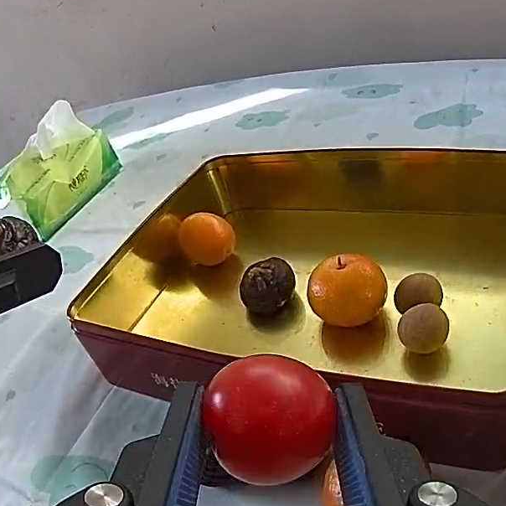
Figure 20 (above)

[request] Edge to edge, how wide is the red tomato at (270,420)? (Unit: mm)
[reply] 29 millimeters
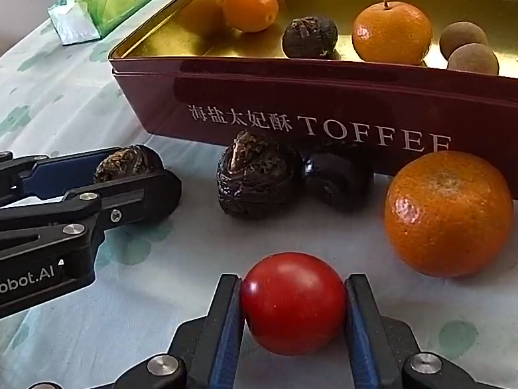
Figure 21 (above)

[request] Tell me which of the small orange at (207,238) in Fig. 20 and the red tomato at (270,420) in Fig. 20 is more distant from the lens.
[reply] the small orange
